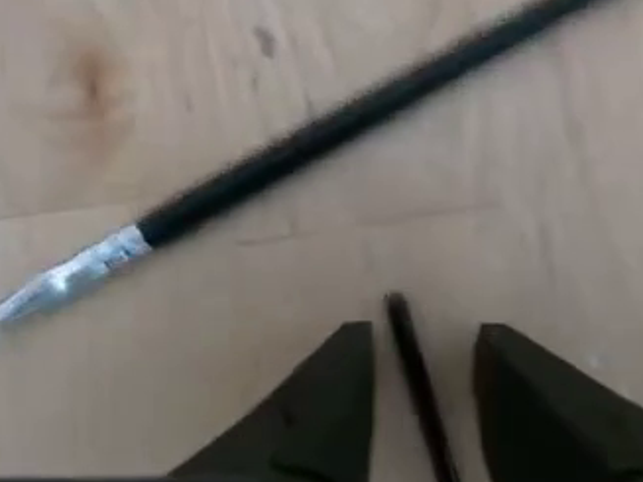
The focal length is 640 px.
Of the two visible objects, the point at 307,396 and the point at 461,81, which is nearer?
the point at 307,396

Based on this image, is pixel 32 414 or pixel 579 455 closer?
pixel 579 455

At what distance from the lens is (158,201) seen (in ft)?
0.34

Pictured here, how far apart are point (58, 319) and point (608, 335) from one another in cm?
8.9

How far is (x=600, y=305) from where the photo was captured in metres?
0.10

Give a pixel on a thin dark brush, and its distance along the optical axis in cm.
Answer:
(429, 441), 10.3 cm

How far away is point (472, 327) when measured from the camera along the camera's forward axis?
4.03 inches

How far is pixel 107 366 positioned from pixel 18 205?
0.03m

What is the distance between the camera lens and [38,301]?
0.11 m

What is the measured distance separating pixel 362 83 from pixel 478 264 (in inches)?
1.36

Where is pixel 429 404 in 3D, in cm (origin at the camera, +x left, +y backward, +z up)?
(-1.8, -10.3, -2.7)

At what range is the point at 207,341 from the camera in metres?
0.10

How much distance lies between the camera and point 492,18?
0.330ft

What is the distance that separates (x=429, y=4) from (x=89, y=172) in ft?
0.20

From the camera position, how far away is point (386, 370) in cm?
10.4

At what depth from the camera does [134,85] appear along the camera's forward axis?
10.4 cm

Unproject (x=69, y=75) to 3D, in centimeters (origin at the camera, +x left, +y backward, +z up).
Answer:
(4.0, -10.5, 2.7)
